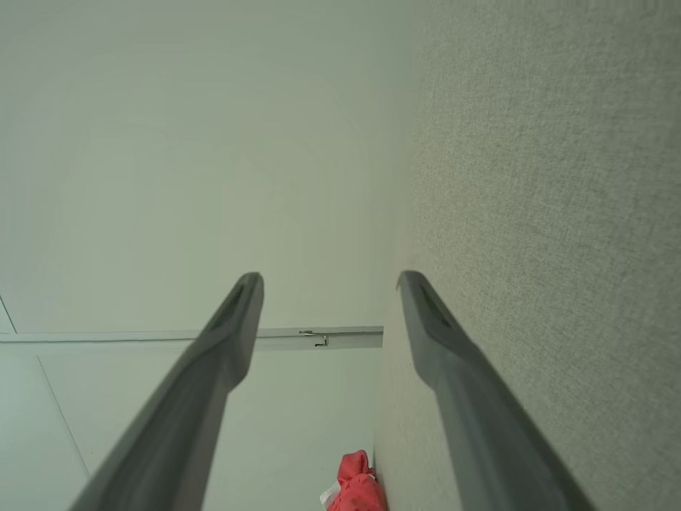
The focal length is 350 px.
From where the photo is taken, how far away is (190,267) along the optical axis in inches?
30.67

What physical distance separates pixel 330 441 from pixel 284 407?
0.195 metres

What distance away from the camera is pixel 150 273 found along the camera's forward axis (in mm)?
776

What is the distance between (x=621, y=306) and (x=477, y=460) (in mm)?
114

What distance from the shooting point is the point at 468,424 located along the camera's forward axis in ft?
0.219

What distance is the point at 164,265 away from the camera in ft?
2.528

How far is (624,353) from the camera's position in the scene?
13.7 cm

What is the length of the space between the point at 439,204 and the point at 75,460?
3.969ft

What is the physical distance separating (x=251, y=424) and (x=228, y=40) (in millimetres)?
949

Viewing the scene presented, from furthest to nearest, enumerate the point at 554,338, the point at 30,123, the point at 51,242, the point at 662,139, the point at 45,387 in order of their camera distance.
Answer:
1. the point at 45,387
2. the point at 51,242
3. the point at 30,123
4. the point at 554,338
5. the point at 662,139

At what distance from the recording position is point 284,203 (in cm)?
74.1

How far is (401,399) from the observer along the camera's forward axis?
0.389m

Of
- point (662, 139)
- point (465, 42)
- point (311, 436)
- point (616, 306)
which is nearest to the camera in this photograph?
point (662, 139)

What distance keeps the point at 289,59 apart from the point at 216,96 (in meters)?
0.150

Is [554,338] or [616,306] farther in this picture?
[554,338]

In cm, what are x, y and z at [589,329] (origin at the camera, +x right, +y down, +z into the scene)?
(10.4, 3.1, 15.1)

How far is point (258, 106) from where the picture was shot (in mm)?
654

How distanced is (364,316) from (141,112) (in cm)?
65.9

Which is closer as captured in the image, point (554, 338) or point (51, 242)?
point (554, 338)

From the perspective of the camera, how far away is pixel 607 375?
0.145 m

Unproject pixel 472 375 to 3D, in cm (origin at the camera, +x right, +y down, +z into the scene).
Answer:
(2.7, 2.5, 7.3)

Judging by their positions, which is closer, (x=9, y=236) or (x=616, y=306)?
(x=616, y=306)

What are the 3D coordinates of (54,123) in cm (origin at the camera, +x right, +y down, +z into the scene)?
(-54.2, -25.2, 62.4)
